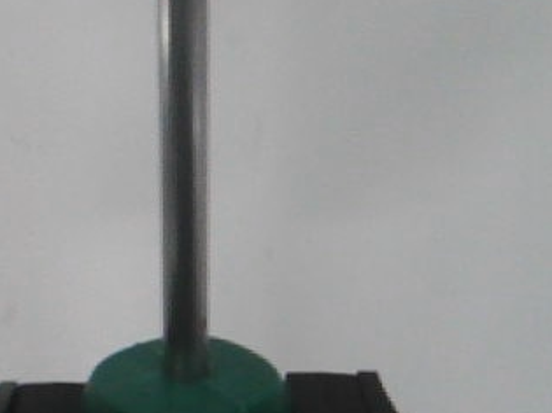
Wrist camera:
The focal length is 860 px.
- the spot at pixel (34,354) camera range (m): 0.167
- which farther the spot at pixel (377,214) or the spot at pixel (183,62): spot at pixel (377,214)
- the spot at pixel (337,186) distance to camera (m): 0.168
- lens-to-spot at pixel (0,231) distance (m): 0.165
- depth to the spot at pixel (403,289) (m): 0.171
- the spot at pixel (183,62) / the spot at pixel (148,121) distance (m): 0.077
